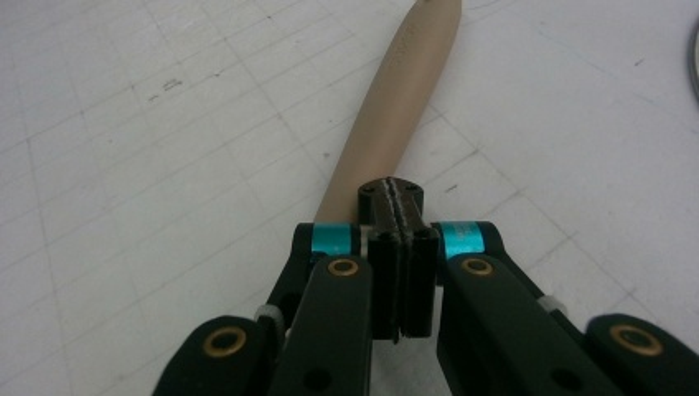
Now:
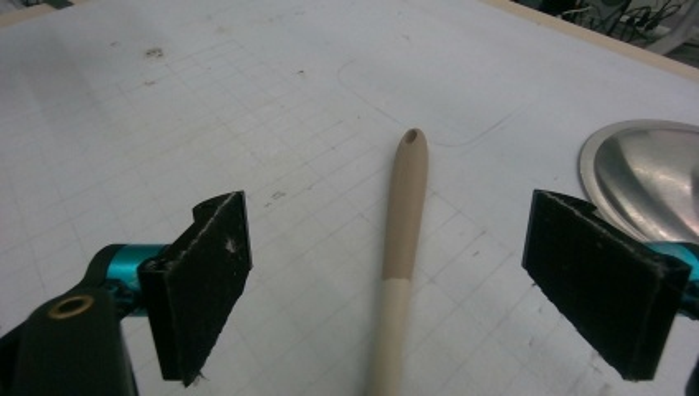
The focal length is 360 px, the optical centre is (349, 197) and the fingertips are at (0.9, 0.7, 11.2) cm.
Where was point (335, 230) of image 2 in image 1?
[234, 136]
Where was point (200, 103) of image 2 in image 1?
out of view
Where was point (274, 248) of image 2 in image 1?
[141, 160]
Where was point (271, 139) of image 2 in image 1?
[189, 7]
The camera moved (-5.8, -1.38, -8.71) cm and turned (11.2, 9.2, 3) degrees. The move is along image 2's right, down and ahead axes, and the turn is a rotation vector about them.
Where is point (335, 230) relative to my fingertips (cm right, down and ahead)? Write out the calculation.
In image 1: (234, 136)
Lens distortion: small
Without the rotation = (234, 136) rotated by (-11.2, -9.2, -3) degrees = (167, 213)
Parallax in x = 167 - 335 = -168 px
Pixels from centre = 167 - 349 = -182 px
Depth = (focal length * move right - pixels from centre * move ahead) / parallax = (360 * (-5.8) - (-182) * (-8.71)) / (-168) = (-2088 - 1585.22) / (-168) = -3673.22 / (-168) = 21.9 cm
Right of the camera = (x - centre x) * depth / focal length = (335 - 349) * 21.9 / 360 = -0.9 cm
Down from the camera = (y - centre y) * depth / focal length = (230 - 197) * 21.9 / 360 = 2.0 cm
Offset = (right, down, depth) - fingertips = (-0.9, 2.0, 21.9) - (0.9, 0.7, 11.2) = (-1.8, 1.3, 10.7) cm
Between the fingers? no
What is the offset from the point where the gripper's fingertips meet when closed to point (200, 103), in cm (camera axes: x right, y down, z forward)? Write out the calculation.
In image 1: out of view, so can't triangulate
Estimated depth ≈ 30.3 cm
Right of the camera = (x - centre x) * depth / focal length = (200 - 349) * 30.3 / 360 = -12.5 cm
Down from the camera = (y - centre y) * depth / focal length = (103 - 197) * 30.3 / 360 = -7.9 cm
Offset = (right, down, depth) - fingertips = (-12.5, -7.9, 30.3) - (0.9, 0.7, 11.2) = (-13.4, -8.6, 19.1) cm
Between the fingers? no
